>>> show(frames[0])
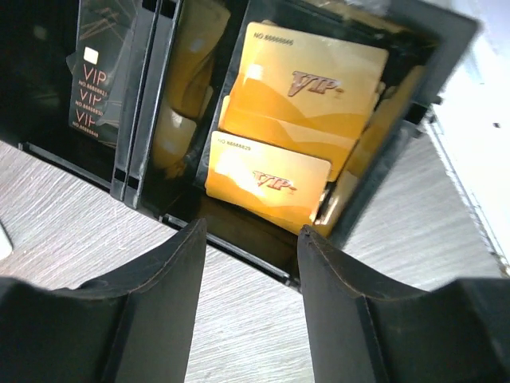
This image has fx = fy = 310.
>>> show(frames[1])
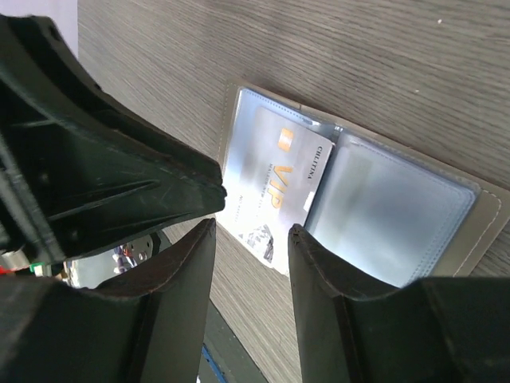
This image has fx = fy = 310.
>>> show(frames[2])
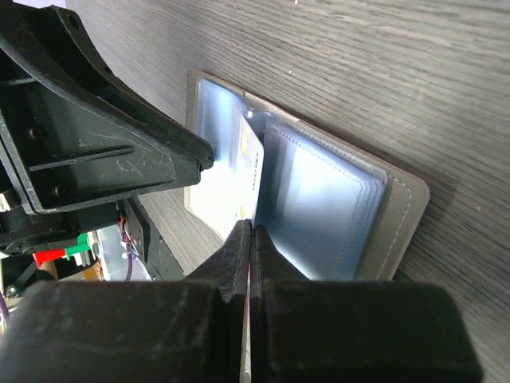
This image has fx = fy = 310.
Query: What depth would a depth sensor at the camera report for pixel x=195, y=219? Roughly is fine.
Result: About 257 millimeters from the camera.
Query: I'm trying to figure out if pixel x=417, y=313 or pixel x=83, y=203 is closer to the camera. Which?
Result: I'd say pixel x=417, y=313.
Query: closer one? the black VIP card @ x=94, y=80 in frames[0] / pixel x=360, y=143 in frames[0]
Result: The closer one is pixel x=360, y=143 in frames[0].
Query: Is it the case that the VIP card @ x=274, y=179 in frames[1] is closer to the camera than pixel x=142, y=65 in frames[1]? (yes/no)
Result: yes
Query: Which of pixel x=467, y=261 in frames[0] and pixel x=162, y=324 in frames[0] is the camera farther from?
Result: Pixel x=467, y=261 in frames[0] sits farther back.
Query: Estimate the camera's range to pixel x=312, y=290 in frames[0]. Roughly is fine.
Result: Roughly 109 millimeters.
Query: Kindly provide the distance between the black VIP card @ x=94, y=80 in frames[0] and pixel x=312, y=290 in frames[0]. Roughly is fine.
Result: The distance is about 220 millimeters.
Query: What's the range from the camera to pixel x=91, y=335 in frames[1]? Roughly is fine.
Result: Estimated at 44 millimeters.
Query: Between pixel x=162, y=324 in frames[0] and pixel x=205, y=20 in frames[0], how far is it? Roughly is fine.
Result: Somewhere around 144 millimeters.
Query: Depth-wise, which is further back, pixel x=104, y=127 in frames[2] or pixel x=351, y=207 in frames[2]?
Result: Pixel x=104, y=127 in frames[2], I'd say.
